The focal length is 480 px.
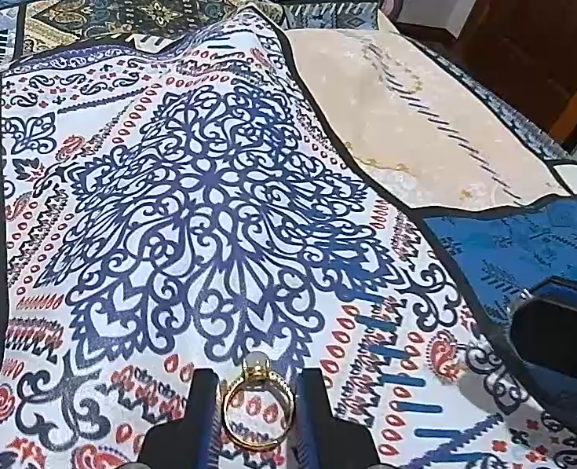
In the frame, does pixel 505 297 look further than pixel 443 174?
No

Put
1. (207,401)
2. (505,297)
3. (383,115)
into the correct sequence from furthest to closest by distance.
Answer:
(383,115)
(505,297)
(207,401)

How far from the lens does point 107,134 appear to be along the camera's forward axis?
0.200m

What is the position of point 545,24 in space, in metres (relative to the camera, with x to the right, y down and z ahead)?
(1.002, -0.823, 1.560)

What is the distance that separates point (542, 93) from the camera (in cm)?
161.7

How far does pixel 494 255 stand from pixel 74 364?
16.5cm

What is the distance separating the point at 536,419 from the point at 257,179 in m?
0.127

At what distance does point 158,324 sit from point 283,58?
17.7 centimetres

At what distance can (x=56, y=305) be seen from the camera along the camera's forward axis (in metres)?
0.129

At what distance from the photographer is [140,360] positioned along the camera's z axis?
4.75 inches

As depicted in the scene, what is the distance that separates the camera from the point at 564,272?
20.3cm

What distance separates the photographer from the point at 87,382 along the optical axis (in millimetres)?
113

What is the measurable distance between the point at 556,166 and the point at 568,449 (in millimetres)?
241

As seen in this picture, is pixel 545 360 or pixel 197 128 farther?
pixel 197 128

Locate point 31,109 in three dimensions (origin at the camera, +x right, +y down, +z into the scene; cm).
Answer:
(-13.3, -6.7, 22.1)

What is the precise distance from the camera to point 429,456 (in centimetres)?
12.2

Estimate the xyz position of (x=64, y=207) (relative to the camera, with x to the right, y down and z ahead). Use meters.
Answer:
(-0.091, -0.012, 0.182)

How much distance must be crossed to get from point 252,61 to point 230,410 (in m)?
0.166

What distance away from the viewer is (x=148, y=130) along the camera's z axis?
20.0 centimetres

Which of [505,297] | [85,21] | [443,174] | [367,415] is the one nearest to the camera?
[367,415]

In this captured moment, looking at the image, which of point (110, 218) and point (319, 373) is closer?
point (319, 373)

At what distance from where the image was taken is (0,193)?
191mm

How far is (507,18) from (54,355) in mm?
2141
